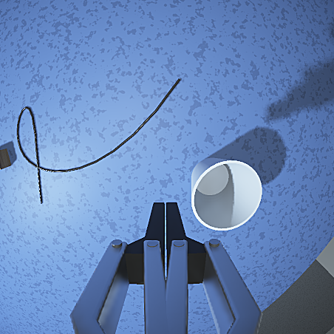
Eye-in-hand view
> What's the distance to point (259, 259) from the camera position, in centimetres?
The depth is 35 centimetres.
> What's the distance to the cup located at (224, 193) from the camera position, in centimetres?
The depth is 30 centimetres.
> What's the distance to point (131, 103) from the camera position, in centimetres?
The depth is 28 centimetres.
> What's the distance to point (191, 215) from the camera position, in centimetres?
The depth is 32 centimetres.
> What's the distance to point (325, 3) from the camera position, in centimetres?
The depth is 24 centimetres.
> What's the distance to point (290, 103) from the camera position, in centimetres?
The depth is 29 centimetres.
